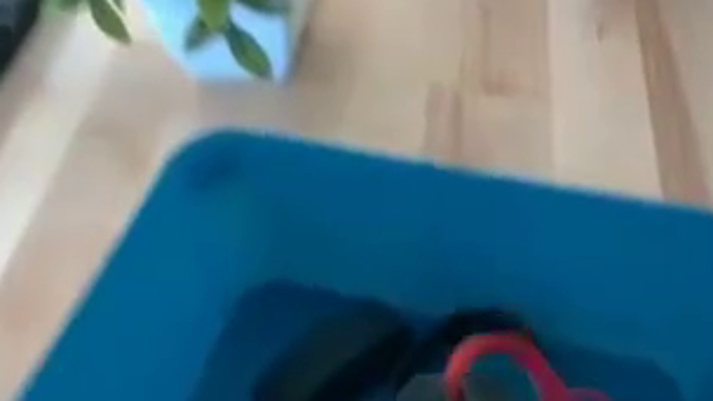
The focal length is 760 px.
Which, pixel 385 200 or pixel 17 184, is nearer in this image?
pixel 385 200

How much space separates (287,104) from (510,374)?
0.174 m

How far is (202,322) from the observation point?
26.7 cm

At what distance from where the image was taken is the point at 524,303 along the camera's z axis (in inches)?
10.11

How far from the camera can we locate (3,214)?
33.0cm

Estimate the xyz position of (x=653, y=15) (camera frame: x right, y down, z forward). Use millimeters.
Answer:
(151, -93, 390)

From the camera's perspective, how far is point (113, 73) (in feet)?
1.277

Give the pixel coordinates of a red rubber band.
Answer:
(503, 343)

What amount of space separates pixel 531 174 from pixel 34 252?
0.208 metres

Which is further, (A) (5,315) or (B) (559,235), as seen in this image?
(A) (5,315)

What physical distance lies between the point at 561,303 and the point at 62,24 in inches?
12.24

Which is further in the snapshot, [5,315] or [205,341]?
[5,315]

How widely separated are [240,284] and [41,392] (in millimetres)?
98

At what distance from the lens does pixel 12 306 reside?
0.295 metres

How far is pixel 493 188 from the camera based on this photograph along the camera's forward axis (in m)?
0.233

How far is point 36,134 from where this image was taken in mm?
363

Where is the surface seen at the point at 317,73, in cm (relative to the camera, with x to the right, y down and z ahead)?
(-1.8, -6.0, 37.8)

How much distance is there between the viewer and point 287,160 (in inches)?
10.03
